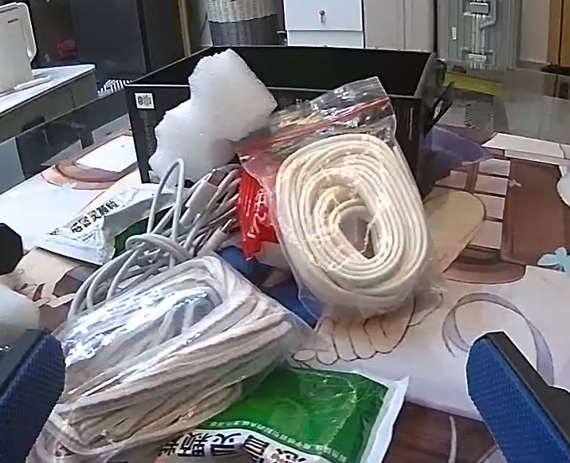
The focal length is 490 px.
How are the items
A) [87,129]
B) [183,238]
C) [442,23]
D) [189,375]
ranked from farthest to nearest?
[442,23] > [87,129] > [183,238] > [189,375]

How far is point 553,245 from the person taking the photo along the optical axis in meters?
0.24

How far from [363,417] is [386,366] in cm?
3.7

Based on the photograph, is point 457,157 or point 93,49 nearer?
point 457,157

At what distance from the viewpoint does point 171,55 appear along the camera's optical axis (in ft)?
7.88

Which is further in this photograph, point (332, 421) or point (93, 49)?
point (93, 49)

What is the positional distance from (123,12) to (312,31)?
0.98 meters

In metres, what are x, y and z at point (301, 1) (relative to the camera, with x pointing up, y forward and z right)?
(0.984, 1.936, 0.078)

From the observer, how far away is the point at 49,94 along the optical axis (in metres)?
1.04

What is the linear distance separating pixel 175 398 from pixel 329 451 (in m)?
0.05

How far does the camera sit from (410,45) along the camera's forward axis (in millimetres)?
1867

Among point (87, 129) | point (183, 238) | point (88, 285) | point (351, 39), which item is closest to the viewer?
point (88, 285)

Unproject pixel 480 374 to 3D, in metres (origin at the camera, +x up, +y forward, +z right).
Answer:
(-0.033, 0.103, 0.045)

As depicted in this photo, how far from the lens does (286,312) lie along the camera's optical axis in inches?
6.50

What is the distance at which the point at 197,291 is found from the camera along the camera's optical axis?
0.583 feet

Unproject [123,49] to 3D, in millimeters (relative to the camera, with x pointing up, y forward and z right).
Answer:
(937, 2317, -838)

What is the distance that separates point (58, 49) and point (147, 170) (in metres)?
2.79

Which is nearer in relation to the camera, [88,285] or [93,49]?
[88,285]

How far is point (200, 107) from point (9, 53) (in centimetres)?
111.3

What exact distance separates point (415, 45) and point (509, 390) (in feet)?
6.55

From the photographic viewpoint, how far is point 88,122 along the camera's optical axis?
0.48 m

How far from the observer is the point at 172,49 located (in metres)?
2.40

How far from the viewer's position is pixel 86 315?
0.565 feet
